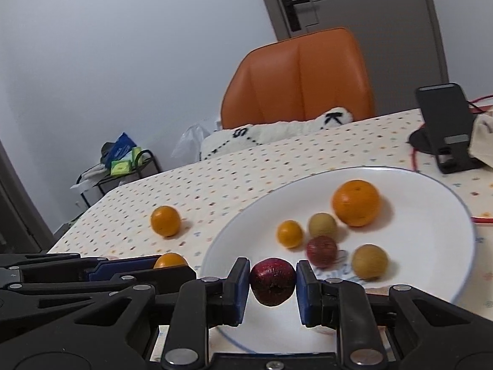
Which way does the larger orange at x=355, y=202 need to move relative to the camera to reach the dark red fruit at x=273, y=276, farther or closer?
Closer.
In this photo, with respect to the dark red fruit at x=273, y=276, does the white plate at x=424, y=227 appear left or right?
Right.
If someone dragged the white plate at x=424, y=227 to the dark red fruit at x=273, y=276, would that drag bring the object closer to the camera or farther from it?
Closer.
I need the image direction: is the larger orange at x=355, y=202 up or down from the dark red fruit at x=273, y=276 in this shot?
Up.
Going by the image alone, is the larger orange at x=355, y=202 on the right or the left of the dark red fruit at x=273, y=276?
Right.
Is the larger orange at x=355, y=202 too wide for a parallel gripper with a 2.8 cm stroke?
Yes.
